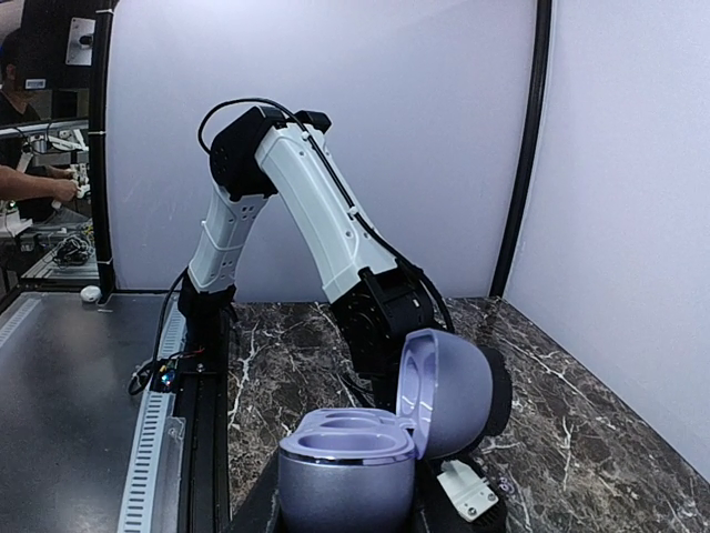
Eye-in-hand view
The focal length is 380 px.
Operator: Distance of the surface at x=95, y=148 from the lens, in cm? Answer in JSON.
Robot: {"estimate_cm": 63.8}
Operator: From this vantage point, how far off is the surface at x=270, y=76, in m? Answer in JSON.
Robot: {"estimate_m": 0.697}
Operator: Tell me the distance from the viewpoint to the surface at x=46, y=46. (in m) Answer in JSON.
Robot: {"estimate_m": 0.552}
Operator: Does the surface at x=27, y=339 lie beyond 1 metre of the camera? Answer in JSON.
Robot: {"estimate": false}
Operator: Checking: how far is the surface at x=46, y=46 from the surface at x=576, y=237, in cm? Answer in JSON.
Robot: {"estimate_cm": 126.9}
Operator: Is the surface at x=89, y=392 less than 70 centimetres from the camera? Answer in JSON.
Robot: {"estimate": true}
